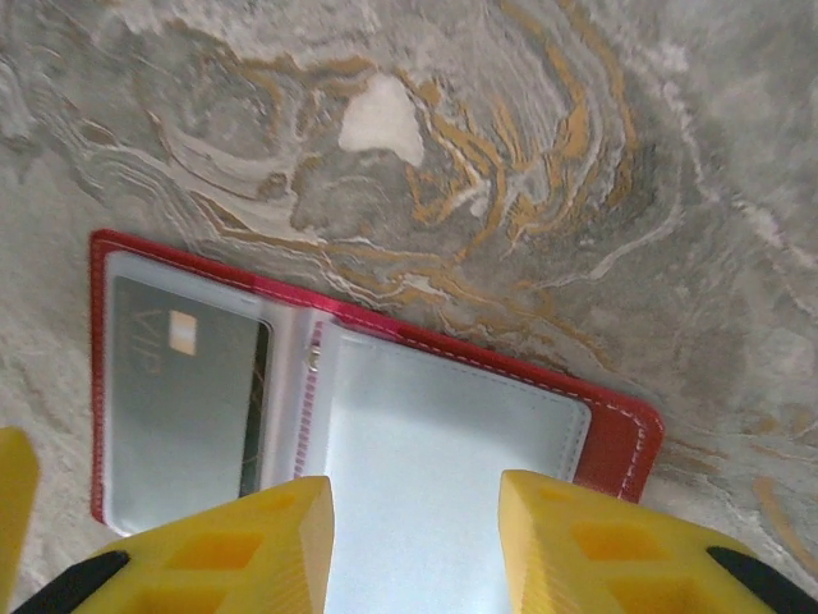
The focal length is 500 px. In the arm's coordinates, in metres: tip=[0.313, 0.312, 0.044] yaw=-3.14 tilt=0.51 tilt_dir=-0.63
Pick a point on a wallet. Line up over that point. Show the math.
Wallet: pixel (243, 383)
Going straight down, the gripper lands at: (463, 441)
Gap right in the image ≈ -0.058 m
Gap up in the image ≈ 0.011 m
Image right, in the arm's axes = (cos(yaw), sin(yaw)) = (cos(-3.14), sin(-3.14)) = (-1.000, -0.002)
Image up, in the arm's axes = (-sin(yaw), cos(yaw)) = (0.002, -1.000)
Move = gap right · image right + gap up · image up = -0.058 · (-1.000, -0.002) + 0.011 · (0.002, -1.000) = (0.058, -0.011) m
Target = tip + move = (0.313, 0.312) + (0.058, -0.011) = (0.371, 0.301) m
Length of the move = √(0.058² + (-0.011)²) = 0.059 m
Lined up to begin with (within 0.02 m)? 0.059 ≥ 0.02, so no
